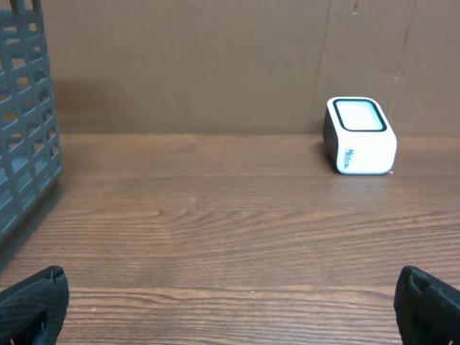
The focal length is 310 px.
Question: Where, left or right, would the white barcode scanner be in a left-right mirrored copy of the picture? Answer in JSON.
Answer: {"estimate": "left"}

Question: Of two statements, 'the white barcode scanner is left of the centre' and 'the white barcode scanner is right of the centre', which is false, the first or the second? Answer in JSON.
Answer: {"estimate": "the first"}

